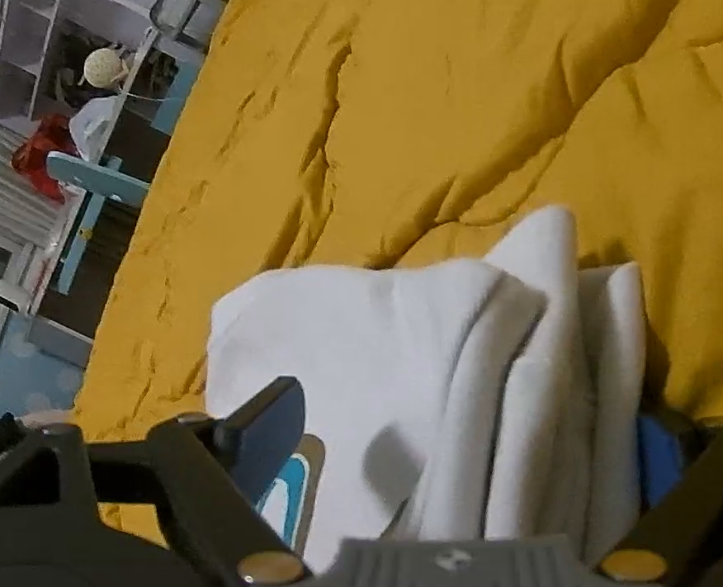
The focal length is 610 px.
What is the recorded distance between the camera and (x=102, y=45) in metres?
2.48

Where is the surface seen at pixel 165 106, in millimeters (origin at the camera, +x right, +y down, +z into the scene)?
(-743, -670, 2148)

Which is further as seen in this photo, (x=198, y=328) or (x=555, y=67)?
(x=198, y=328)

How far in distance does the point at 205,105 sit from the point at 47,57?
194.3cm

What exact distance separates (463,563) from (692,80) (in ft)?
0.42

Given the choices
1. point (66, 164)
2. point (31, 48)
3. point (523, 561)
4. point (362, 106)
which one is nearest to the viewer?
point (523, 561)

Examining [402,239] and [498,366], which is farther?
[402,239]

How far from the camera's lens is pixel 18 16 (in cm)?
214.1

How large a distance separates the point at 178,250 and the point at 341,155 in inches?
16.92

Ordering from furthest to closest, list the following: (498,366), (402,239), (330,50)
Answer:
(330,50)
(402,239)
(498,366)

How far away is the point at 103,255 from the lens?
283.4cm

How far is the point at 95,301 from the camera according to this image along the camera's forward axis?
2.59m

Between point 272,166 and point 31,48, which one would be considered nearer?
point 272,166

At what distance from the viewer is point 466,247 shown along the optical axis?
200 millimetres

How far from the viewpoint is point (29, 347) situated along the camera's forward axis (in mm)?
2690

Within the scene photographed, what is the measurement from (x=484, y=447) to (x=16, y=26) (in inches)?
111.87

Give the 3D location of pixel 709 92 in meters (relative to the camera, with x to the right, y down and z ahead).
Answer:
(0.082, -0.048, 0.125)

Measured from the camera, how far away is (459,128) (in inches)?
8.99

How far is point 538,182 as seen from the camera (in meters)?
0.18

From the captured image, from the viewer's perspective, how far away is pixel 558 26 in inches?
7.51

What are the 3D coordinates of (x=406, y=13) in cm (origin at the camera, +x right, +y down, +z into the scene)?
(2.3, -16.9, 34.9)

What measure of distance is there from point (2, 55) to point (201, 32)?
122.4 centimetres

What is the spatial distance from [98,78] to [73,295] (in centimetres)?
94.3
